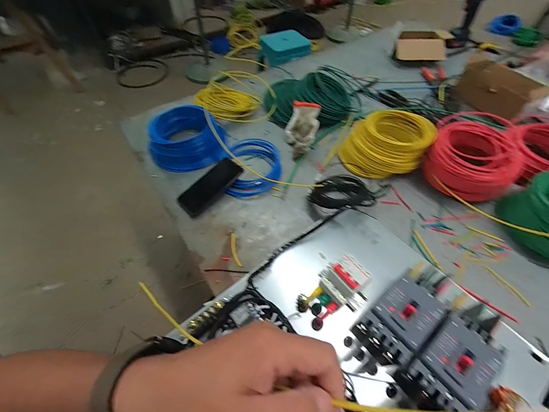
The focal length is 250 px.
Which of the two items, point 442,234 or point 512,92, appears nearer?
point 442,234

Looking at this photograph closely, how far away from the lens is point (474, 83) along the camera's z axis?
774 millimetres

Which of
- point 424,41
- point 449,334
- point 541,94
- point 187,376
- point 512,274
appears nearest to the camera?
point 187,376

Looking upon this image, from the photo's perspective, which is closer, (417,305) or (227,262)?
(417,305)

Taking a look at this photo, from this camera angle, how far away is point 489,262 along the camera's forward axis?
1.665 feet

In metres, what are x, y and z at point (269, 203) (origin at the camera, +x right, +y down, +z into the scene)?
(-0.013, -0.007, 0.587)

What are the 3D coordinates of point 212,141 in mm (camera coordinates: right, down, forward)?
(-167, -174, 663)

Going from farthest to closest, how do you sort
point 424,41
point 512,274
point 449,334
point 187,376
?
point 424,41, point 512,274, point 449,334, point 187,376

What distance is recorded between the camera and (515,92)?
70.0cm

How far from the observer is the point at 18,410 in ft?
0.67

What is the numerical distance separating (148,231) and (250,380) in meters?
1.15

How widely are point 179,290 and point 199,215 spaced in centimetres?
69.3

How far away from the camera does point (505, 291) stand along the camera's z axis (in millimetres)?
478

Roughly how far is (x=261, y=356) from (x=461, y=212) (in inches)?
23.76

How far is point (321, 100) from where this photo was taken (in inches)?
29.38

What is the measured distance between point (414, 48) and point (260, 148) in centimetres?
80.3

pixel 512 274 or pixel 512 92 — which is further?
pixel 512 92

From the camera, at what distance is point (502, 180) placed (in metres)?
0.55

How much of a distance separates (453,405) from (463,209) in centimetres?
41.7

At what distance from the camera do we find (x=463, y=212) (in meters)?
0.57

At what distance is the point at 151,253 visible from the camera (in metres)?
1.21

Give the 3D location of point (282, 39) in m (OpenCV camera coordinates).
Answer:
(0.049, -1.145, 1.708)

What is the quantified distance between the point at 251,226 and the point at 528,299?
1.815 feet
